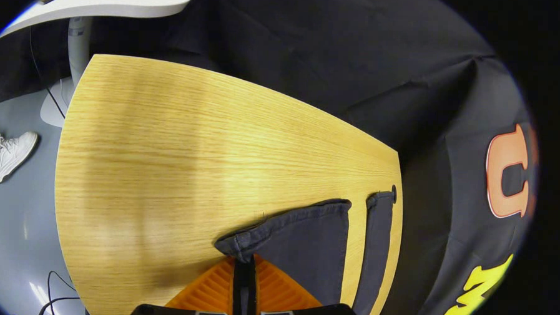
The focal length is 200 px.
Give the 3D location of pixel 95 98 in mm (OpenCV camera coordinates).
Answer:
(-109, -47, 78)

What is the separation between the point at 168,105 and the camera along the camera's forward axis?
11.6 centimetres

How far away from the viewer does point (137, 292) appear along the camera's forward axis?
69mm

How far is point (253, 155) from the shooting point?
15.8 centimetres

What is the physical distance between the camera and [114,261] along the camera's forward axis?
0.07m

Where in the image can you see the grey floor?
(5, 232)

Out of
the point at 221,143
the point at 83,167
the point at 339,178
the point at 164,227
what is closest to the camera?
the point at 83,167

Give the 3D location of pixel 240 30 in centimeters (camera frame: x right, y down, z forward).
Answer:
(-10.6, -49.6, 54.0)

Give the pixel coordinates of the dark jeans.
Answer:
(314, 250)

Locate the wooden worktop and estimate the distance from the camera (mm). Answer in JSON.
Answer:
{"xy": [198, 156], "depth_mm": 124}

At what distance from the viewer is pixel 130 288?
0.07m

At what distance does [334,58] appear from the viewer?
1.931 ft

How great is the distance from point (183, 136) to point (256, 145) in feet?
0.20

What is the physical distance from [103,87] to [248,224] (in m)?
0.15

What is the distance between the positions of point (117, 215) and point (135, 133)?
0.06 metres

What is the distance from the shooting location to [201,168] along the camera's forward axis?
0.12m

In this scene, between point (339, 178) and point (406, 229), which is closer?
point (339, 178)

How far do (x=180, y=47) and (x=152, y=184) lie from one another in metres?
0.74

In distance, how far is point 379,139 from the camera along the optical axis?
2.410ft

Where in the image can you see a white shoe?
[12,153]

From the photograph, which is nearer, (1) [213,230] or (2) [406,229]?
(1) [213,230]
